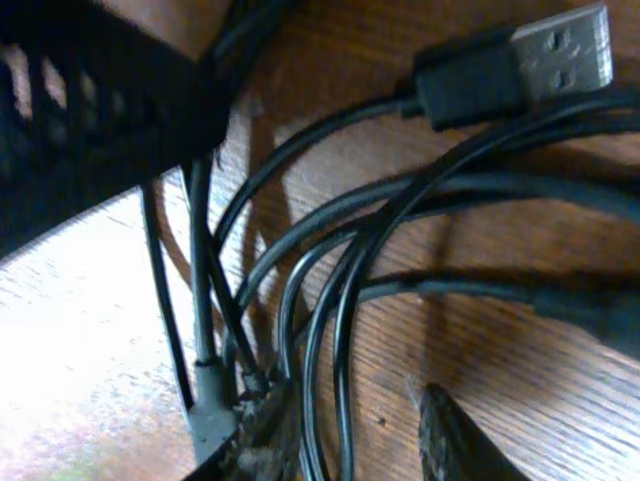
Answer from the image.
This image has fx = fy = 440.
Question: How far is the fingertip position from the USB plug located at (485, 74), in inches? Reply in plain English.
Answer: Straight-line range from the fingertips to the USB plug located at (485, 74): 2.7 inches.

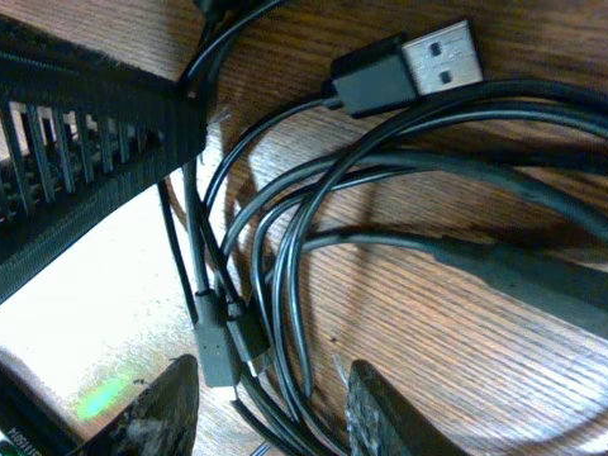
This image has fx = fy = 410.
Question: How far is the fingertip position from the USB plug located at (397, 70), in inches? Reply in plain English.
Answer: Straight-line range from the fingertips to the USB plug located at (397, 70): 2.9 inches.

